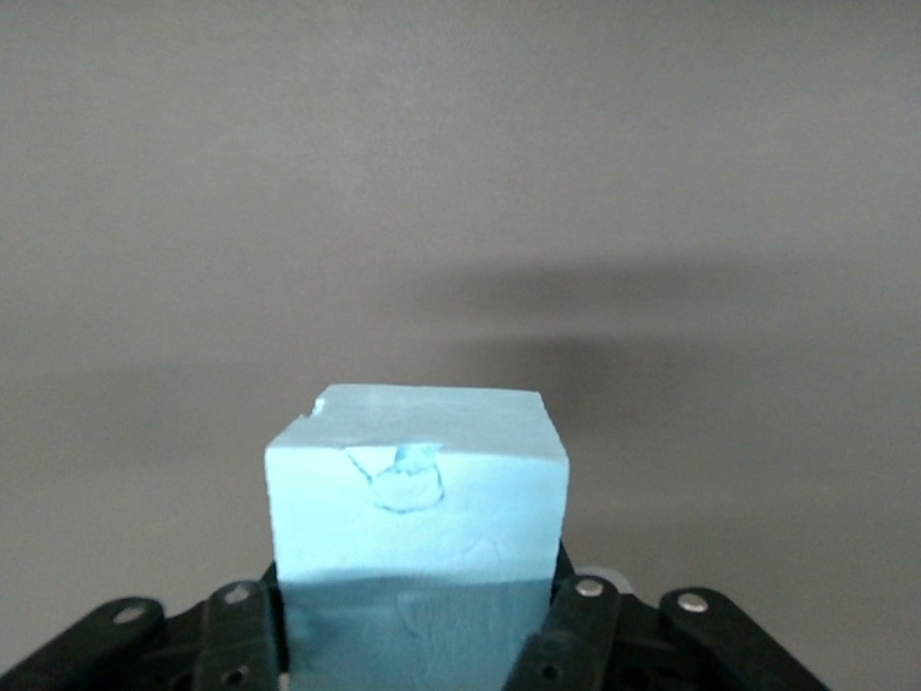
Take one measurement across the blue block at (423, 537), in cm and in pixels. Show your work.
Physical size ≈ 5.9 cm
Opposite edges: (274, 537), (559, 537)
Size in the image = 559 − 274 = 285 px
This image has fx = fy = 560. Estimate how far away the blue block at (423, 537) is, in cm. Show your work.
Depth = focal length × physical size ÷ size in the image = 560 × 5.9 ÷ 285 = 11.6 cm
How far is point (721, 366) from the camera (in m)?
0.38
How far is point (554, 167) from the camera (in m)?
0.34
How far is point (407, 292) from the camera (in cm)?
36.0
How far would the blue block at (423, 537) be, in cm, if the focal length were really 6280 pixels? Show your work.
Depth = focal length × physical size ÷ size in the image = 6280 × 5.9 ÷ 285 = 130.0 cm
